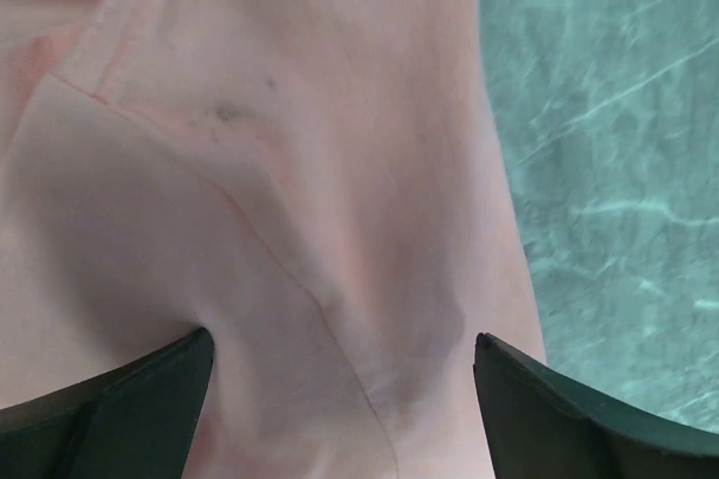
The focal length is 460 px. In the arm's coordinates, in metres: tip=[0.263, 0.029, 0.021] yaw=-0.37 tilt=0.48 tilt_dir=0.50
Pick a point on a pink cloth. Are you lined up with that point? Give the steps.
Pink cloth: pixel (271, 174)
Spot straight below the gripper: (330, 323)
Offset right in the picture ≈ -0.015 m
Offset up in the picture ≈ 0.052 m
Picture right, in the arm's axes = (cos(yaw), sin(yaw)) = (cos(-0.37), sin(-0.37)) = (0.932, -0.362)
Picture up, in the arm's axes = (-sin(yaw), cos(yaw)) = (0.362, 0.932)
Move = offset right × picture right + offset up × picture up = -0.015 × (0.932, -0.362) + 0.052 × (0.362, 0.932) = (0.005, 0.054) m
Goal = tip + move = (0.263, 0.029) + (0.005, 0.054) = (0.268, 0.083) m
Distance to move = √(0.005² + 0.054²) = 0.054 m
Lined up (within 0.02 m)? 0.054 ≥ 0.02, so no
